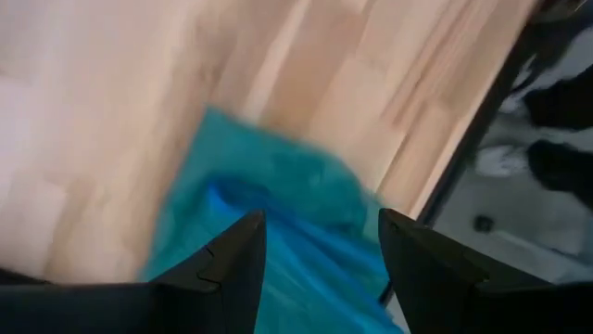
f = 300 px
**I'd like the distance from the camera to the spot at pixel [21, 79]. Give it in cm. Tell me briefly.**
I'd estimate 24.9 centimeters.

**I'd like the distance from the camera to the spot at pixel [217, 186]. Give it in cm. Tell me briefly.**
I'd estimate 25.7 centimeters.

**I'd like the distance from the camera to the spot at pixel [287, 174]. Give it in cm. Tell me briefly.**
I'd estimate 27.3 centimeters.

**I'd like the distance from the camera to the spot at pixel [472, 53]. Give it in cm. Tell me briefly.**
I'd estimate 28.0 centimeters.

